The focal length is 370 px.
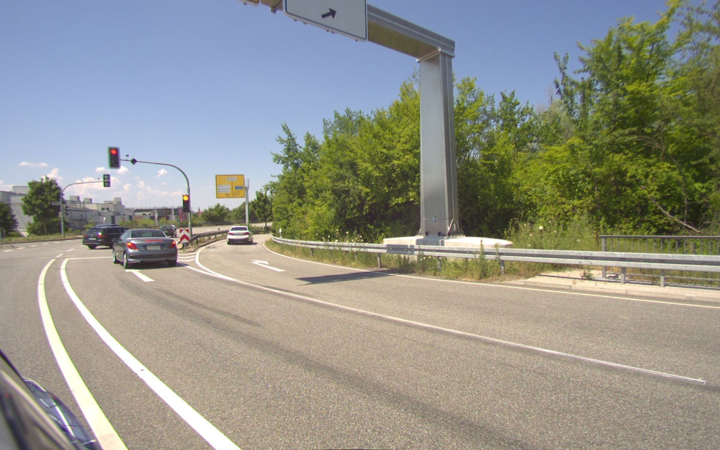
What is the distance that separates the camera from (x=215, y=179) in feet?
186

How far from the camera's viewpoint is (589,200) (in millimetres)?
13637

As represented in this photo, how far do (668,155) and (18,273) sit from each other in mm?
22447

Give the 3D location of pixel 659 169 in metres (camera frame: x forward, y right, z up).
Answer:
(12.87, 10.48, 1.82)

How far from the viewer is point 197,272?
40.4 feet

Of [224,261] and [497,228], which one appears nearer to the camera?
[224,261]

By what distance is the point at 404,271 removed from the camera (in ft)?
40.7

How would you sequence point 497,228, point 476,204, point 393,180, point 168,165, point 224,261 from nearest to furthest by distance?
point 224,261 → point 476,204 → point 393,180 → point 497,228 → point 168,165

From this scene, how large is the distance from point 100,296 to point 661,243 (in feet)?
50.3

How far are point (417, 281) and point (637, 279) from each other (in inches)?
193

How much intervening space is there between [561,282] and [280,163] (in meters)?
27.2

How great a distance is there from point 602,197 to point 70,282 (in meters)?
16.9

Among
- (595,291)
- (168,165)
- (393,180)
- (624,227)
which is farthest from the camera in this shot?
(168,165)

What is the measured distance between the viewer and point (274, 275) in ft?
37.8

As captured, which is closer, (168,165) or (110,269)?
(110,269)

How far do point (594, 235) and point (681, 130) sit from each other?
29.8 feet

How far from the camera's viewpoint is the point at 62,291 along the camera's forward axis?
8.61 meters

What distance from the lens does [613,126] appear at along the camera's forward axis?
43.5 ft

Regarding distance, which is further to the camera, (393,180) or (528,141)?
(528,141)

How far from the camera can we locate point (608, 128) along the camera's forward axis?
13937mm

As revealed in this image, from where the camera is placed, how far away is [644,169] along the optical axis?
38.2 ft

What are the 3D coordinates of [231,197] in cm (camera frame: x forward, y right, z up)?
(5703, -1875, 386)

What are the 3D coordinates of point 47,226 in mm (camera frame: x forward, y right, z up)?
(58235, -47806, -458)
